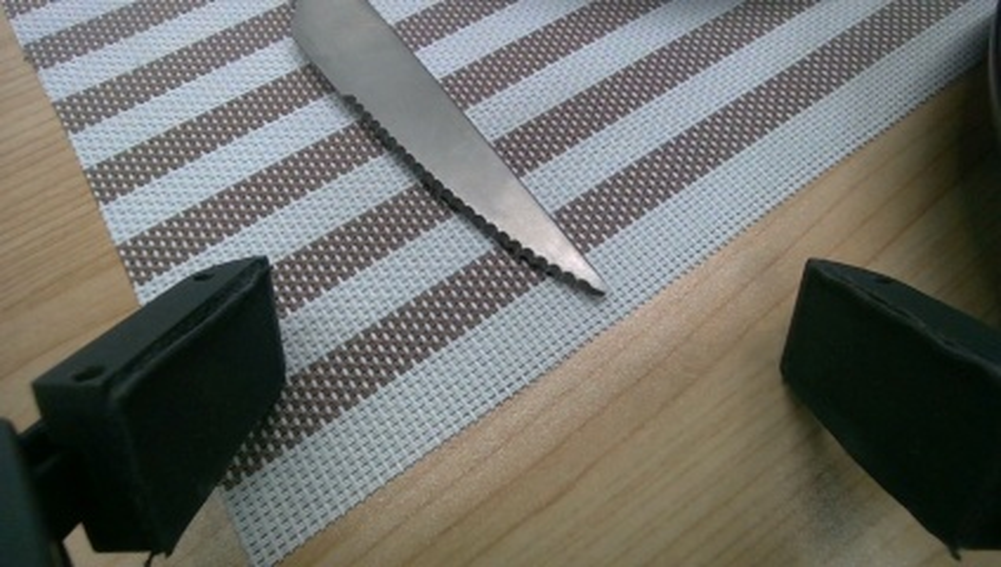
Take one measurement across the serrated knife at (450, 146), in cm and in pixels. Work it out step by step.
True size ≈ 1.6 cm
Edge pixels: (419, 173), (473, 127)
Size in the image = √((473 − 419)² + (173 − 127)²) = 71 px
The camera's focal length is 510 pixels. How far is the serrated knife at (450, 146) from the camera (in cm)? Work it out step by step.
Depth = focal length × true size ÷ size in the image = 510 × 1.6 ÷ 71 = 11.5 cm
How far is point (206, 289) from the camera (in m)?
0.071
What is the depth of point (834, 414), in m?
0.076
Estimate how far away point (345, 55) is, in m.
0.123
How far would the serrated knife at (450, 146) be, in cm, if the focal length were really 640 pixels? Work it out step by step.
Depth = focal length × true size ÷ size in the image = 640 × 1.6 ÷ 71 = 14.4 cm
